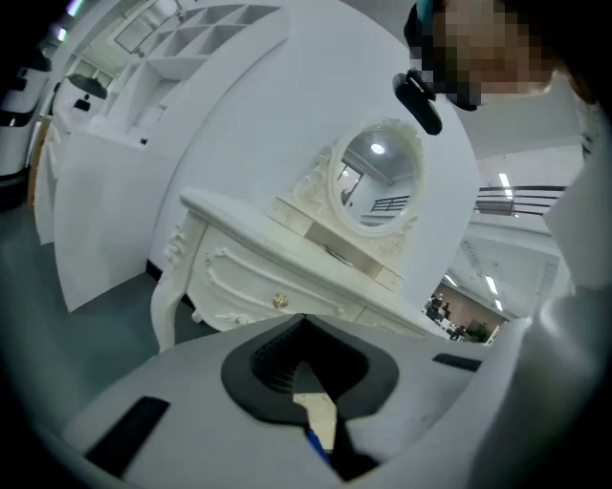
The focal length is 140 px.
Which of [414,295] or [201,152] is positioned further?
[414,295]

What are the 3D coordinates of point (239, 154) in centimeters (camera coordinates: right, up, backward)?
(-31.7, 44.0, -59.9)

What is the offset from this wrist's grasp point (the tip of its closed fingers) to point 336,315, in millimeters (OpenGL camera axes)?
(64, -110, -202)

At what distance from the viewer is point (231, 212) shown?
268 millimetres

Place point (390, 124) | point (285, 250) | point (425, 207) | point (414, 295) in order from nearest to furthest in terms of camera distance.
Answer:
point (285, 250) → point (390, 124) → point (425, 207) → point (414, 295)

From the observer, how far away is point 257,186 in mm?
633

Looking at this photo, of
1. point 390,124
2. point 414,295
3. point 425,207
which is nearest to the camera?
point 390,124

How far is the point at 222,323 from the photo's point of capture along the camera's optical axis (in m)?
0.274

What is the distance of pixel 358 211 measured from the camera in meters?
0.704

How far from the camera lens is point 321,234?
567 millimetres

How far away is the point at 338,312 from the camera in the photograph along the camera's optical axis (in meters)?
0.311

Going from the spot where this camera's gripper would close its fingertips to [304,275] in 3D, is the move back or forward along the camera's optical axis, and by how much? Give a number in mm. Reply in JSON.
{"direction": "forward", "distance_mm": 159}

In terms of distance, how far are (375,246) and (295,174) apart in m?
0.529

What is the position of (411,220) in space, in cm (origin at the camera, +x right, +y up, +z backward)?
(57.9, 13.6, -67.9)

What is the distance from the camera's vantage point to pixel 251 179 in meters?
0.625

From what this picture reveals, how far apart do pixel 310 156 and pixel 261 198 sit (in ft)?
0.990

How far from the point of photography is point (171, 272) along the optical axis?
266 millimetres

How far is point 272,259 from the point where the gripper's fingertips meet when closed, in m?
0.156

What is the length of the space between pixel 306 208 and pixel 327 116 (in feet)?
1.603

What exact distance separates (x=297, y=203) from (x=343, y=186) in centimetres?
24.4

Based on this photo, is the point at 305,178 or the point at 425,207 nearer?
the point at 305,178

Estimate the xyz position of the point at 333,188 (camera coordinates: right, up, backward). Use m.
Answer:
(0.125, 0.252, -0.615)

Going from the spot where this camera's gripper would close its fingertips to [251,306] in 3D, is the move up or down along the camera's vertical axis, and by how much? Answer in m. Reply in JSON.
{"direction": "down", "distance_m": 0.069}

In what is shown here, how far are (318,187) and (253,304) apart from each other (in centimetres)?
53.6

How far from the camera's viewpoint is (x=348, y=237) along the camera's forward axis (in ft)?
2.189

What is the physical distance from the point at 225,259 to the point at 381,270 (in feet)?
1.989

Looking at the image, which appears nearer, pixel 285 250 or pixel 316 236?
pixel 285 250
